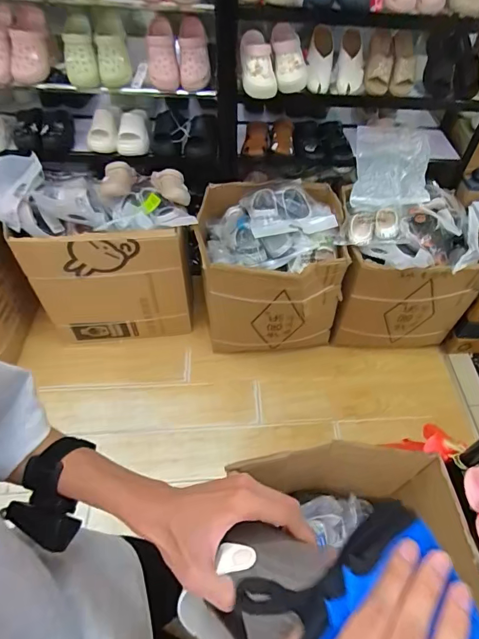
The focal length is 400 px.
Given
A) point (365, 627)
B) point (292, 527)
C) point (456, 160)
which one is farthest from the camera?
point (456, 160)

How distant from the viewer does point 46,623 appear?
349mm

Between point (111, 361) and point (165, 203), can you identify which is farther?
point (111, 361)

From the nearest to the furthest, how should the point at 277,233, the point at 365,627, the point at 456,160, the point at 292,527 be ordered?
the point at 365,627
the point at 292,527
the point at 277,233
the point at 456,160

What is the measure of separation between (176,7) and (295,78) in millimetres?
425

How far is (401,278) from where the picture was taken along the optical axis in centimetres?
143.7

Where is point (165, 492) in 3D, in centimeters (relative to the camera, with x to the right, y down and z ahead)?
(-6.7, 16.2, 39.1)

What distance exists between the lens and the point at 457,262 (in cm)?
139.4

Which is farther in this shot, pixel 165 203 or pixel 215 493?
pixel 165 203

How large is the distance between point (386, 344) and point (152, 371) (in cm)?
107.8

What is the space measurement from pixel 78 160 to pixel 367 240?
3.968ft

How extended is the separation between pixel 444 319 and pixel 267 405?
2.791 feet

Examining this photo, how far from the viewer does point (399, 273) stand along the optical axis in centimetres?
141.6

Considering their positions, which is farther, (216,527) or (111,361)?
(111,361)

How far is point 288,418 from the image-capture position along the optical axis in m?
1.717

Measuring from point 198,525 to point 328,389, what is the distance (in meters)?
1.463

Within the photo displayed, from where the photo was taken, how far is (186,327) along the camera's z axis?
187.1 centimetres

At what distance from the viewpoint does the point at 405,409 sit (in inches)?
66.93

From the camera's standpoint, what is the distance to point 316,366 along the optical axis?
1.775m

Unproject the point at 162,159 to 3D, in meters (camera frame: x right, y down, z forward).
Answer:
(-0.306, -0.652, 1.611)

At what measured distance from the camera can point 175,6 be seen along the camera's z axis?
1.178 meters

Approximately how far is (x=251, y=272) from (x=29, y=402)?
1051 mm

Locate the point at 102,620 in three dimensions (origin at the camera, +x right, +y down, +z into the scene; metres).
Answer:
(-0.139, 0.310, 0.443)
